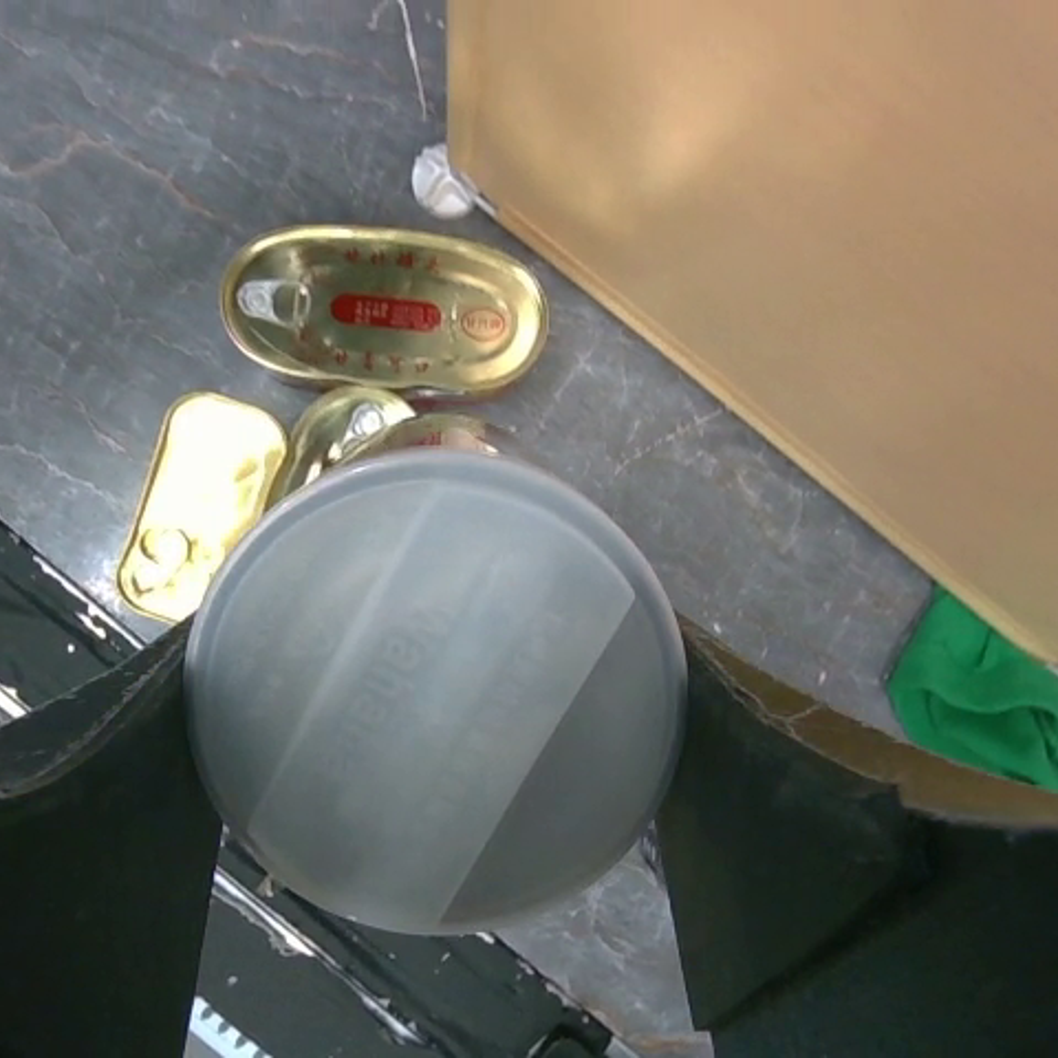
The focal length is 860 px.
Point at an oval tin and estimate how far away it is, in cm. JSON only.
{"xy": [329, 307], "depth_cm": 39.0}
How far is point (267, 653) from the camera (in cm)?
11.0
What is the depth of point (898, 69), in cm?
18.7
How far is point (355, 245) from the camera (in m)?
0.389
